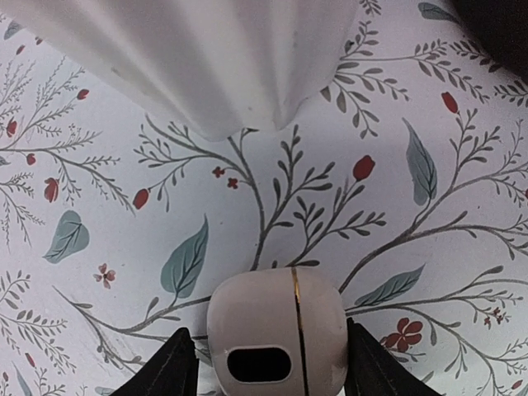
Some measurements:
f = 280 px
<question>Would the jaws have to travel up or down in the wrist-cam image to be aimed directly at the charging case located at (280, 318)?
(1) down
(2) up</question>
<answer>2</answer>
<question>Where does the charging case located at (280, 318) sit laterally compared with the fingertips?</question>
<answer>0.3 centimeters to the right.</answer>
